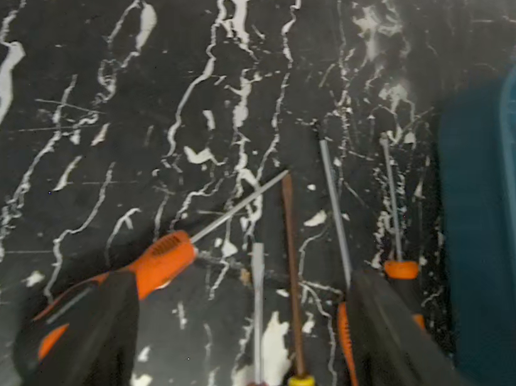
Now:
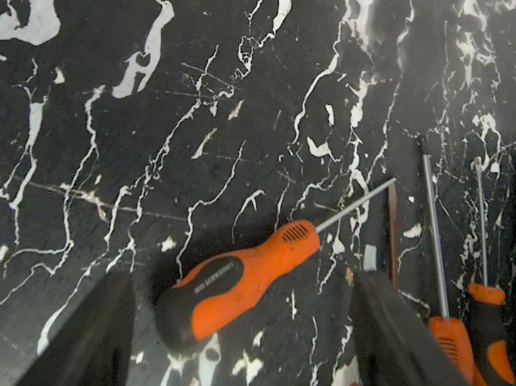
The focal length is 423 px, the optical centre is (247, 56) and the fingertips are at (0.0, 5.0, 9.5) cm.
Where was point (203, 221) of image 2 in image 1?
[71, 250]
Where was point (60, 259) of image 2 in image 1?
out of view
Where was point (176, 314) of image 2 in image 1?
[25, 349]
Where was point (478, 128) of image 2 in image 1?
[387, 102]
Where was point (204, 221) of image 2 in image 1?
[74, 249]
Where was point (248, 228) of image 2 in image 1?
[124, 248]
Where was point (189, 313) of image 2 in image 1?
[37, 345]
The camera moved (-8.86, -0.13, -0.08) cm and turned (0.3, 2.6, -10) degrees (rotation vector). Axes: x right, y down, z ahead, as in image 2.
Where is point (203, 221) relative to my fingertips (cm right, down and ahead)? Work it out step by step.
Match in image 1: (71, 250)
Lens distortion: small
Corrected for the turn = (71, 250) rotated by (-0.3, -2.6, 10) degrees = (15, 221)
Parallax in x = 15 - 203 = -188 px
Pixels from centre = 15 - 247 = -232 px
Depth = (focal length · move right - pixels from centre · move ahead) / parallax = (423 · (-8.86) - (-232) · (-0.08)) / (-188) = (-3747.78 - 18.56) / (-188) = -3766.34 / (-188) = 20.0 cm
Right of the camera ≈ -2.1 cm
Down from the camera ≈ 7.4 cm
Offset = (right, down, depth) - fingertips = (-2.1, 7.4, 20.0) - (0.0, 5.0, 9.5) = (-2.1, 2.4, 10.5) cm
Is that point where the fingertips would close? no
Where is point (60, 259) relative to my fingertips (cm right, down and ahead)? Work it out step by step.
Match in image 1: out of view, so can't triangulate
Depth ≈ 17.5 cm
Right of the camera ≈ -7.7 cm
Down from the camera ≈ 7.9 cm
Offset = (right, down, depth) - fingertips = (-7.7, 7.9, 17.5) - (0.0, 5.0, 9.5) = (-7.7, 2.9, 8.0) cm
Is that point where the fingertips would close? no
